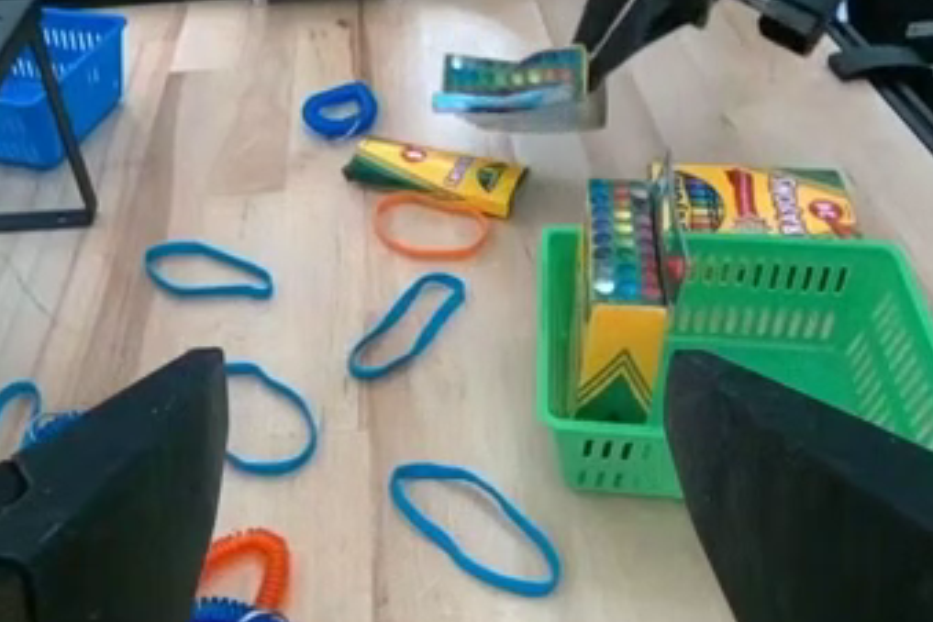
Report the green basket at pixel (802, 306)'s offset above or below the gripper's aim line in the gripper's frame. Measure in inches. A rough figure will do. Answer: Shift 4 inches down.
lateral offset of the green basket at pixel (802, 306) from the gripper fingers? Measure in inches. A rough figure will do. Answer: Roughly 7 inches right.
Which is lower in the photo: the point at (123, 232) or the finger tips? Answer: The finger tips are lower in the photo.
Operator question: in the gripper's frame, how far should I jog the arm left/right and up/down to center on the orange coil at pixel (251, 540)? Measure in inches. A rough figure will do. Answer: It's 2 inches left and 7 inches down in the gripper's frame.
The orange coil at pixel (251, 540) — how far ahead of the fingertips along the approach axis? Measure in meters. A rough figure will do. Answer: Looks like 0.19 meters.
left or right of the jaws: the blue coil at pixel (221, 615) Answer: Left.
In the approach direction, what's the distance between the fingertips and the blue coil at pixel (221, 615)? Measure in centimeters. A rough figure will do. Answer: 16 centimeters.
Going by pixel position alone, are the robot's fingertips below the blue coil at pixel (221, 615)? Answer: No.
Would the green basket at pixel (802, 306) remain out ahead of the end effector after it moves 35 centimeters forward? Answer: no
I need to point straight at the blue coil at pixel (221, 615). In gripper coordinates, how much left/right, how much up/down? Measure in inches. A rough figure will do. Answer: Aligning the claw with the blue coil at pixel (221, 615) in the gripper's frame takes 3 inches left and 7 inches down.
